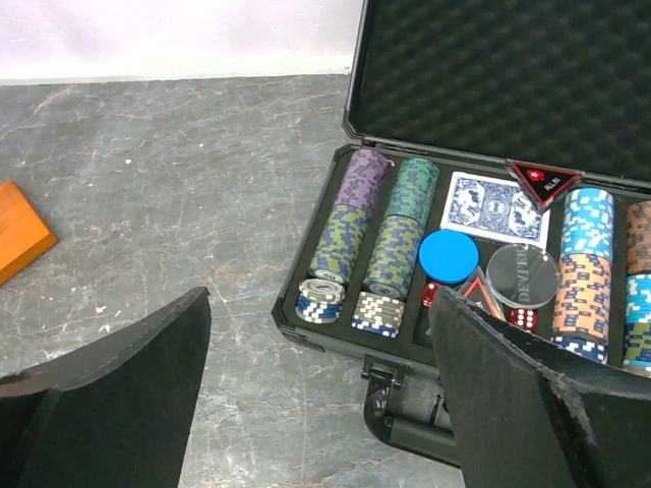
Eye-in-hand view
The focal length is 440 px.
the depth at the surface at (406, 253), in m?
Close to 0.379 m.

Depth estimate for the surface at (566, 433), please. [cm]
Its depth is about 6.5 cm.

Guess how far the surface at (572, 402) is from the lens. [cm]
Estimated at 6.4 cm.

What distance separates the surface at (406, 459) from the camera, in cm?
Approximately 36.1 cm.

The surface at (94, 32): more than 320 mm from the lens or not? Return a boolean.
True

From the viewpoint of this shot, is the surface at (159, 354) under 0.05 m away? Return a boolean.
False

